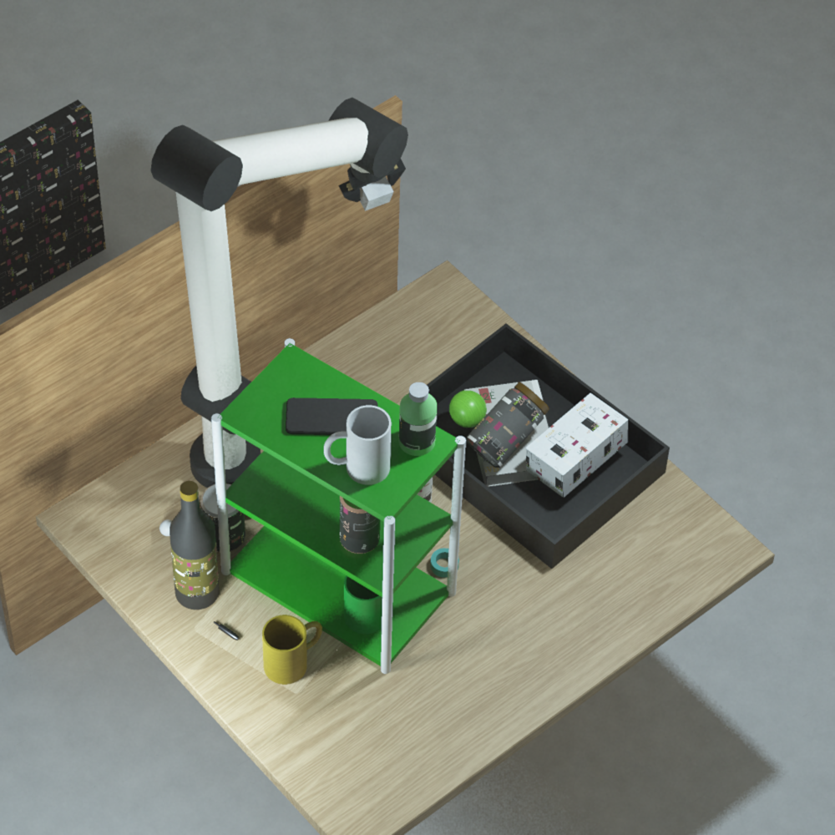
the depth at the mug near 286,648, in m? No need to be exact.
4.3 meters or so.
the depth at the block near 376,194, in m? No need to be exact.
4.5 meters or so.
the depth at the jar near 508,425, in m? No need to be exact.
4.5 meters or so.
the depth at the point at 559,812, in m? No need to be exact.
4.9 meters or so.
